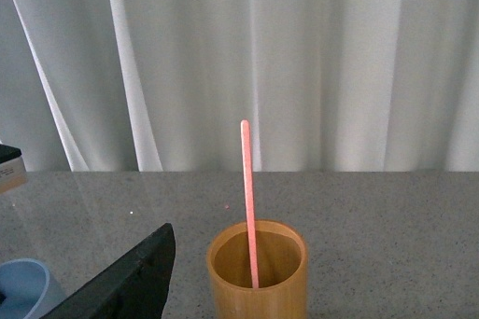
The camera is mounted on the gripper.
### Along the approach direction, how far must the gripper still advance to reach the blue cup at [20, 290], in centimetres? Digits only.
13.4

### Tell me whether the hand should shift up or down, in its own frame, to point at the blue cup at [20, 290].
down

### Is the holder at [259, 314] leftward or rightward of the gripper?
left

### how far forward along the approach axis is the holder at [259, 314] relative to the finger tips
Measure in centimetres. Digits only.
10.3

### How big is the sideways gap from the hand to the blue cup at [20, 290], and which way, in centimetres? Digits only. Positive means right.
-23.7

